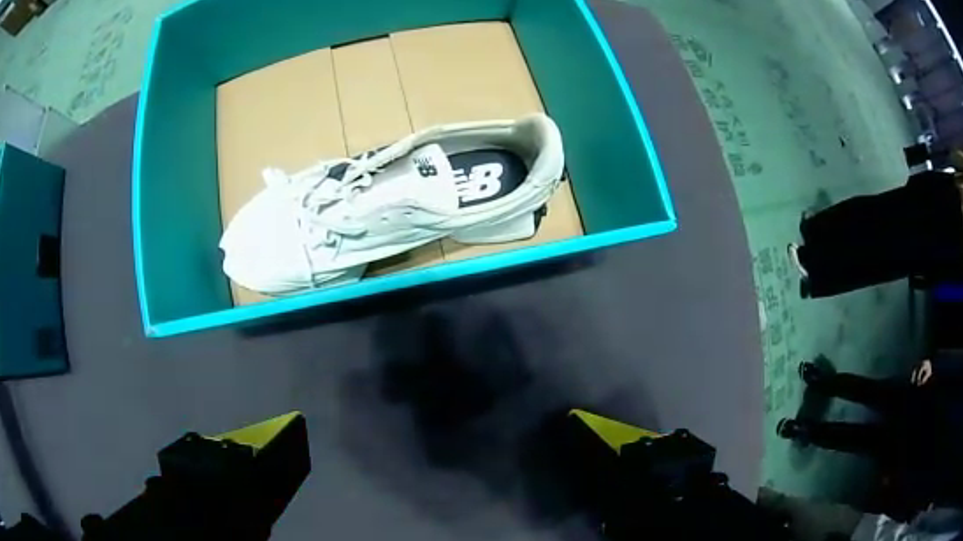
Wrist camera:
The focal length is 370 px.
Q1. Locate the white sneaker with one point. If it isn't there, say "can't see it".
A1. x=392, y=206

